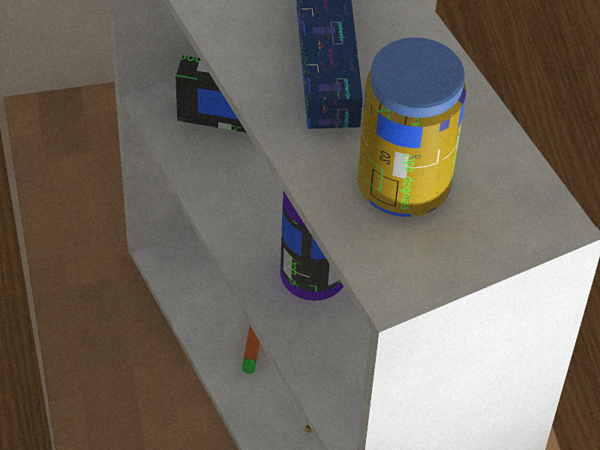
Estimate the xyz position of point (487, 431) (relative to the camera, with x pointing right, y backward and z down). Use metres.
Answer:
(0.165, -1.600, 0.183)

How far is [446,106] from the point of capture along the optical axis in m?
1.33

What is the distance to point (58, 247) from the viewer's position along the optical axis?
2.09 m

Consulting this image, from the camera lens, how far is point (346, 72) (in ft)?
4.82

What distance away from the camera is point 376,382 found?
4.674 ft

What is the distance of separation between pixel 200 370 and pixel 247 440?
102 millimetres

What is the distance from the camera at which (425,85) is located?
1.33 m

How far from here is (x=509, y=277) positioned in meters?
1.40

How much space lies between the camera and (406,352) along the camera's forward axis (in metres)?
1.41

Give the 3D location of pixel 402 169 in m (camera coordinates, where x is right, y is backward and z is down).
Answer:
(0.078, -1.375, -0.042)

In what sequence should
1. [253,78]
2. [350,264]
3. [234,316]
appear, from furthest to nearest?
[234,316] → [253,78] → [350,264]

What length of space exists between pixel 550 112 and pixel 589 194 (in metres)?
0.20

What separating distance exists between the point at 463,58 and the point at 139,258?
65.3 centimetres

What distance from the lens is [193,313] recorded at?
202.8 centimetres

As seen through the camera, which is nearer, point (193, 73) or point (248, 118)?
point (248, 118)

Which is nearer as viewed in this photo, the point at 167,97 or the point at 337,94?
the point at 337,94

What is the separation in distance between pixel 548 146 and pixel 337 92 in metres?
1.96
